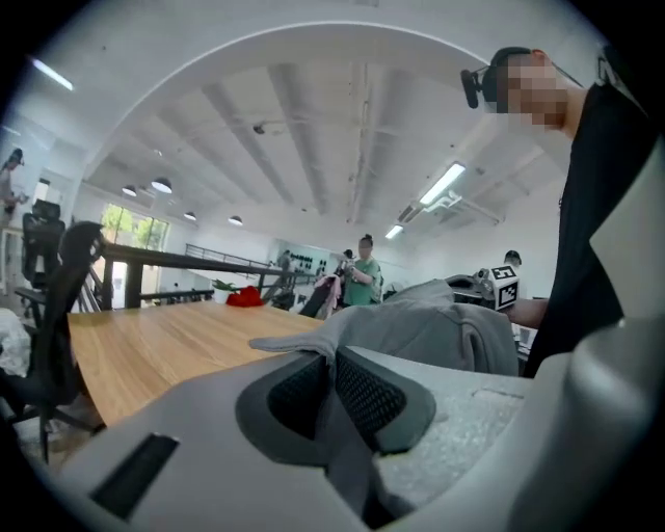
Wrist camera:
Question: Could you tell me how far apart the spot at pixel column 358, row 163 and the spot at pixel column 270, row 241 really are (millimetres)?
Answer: 4418 mm.

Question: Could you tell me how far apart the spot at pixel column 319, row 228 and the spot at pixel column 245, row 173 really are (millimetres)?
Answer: 3299 mm.

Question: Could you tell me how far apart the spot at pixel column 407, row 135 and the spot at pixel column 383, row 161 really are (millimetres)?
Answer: 802 mm.

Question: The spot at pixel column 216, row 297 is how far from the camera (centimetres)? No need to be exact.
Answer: 93 cm.

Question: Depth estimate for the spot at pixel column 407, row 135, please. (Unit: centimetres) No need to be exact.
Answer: 192 cm.

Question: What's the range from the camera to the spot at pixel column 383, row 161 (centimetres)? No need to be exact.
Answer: 270 cm.

